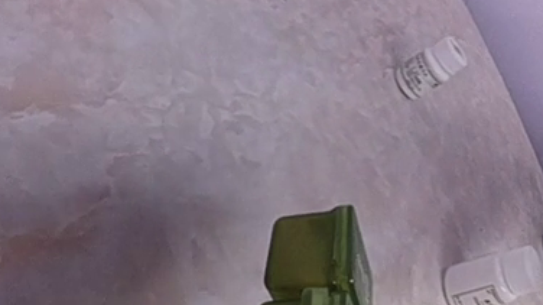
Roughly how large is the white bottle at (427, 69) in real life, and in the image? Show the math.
Actual span ≈ 5.4 cm
Edge pixels: (398, 87), (461, 50)
Span in the image = √((461 - 398)² + (87 - 50)²) = 73 px
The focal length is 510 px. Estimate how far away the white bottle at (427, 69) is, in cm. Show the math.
Distance from the camera = focal length · actual span / span in the image = 510 · 5.4 / 73 = 37.7 cm
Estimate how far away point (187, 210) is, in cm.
19.7
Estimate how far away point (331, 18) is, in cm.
34.4
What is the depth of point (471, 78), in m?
0.518
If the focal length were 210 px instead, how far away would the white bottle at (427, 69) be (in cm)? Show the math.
Distance from the camera = focal length · actual span / span in the image = 210 · 5.4 / 73 = 15.5 cm
